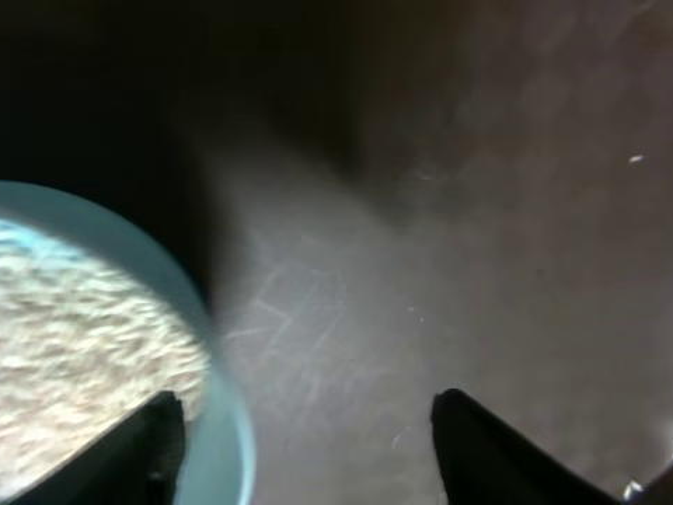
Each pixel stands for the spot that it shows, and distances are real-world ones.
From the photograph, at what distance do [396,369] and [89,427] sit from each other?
9.4cm

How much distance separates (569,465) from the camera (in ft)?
0.626

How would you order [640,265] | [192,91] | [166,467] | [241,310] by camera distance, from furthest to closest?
1. [640,265]
2. [241,310]
3. [192,91]
4. [166,467]

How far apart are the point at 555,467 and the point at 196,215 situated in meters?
0.095

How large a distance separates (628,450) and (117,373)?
201mm

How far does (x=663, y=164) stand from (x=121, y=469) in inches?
6.33

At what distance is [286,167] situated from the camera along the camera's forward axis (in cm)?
11.8

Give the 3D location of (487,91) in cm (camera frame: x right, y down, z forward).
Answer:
(3.9, -4.2, 12.1)

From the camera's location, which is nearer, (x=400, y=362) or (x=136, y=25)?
(x=136, y=25)

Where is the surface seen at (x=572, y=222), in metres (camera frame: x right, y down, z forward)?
(0.072, -0.009, 0.143)

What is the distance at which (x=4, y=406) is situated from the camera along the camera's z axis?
0.114 m

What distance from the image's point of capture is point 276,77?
4.29 inches

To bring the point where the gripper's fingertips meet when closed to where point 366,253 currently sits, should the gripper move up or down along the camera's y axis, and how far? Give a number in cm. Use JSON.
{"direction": "up", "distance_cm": 3.4}

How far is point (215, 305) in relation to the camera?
130mm

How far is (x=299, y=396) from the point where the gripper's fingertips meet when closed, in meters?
0.056

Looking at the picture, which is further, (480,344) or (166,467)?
(480,344)

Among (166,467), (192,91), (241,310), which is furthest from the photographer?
(241,310)

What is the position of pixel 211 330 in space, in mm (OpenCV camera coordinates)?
(-37, 23, 131)

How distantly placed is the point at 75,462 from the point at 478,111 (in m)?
0.118

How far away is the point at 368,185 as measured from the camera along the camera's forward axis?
0.125 metres

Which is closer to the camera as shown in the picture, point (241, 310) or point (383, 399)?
point (241, 310)

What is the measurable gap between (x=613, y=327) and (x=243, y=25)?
15.4 cm

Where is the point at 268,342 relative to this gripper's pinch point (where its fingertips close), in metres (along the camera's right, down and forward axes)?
(-0.013, -0.006, 0.044)

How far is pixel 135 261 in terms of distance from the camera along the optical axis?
110mm

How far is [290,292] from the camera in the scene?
0.437 feet

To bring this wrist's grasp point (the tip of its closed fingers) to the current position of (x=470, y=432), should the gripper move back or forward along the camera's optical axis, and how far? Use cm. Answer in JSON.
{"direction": "back", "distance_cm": 2.0}

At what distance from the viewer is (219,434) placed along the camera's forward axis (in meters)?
0.123
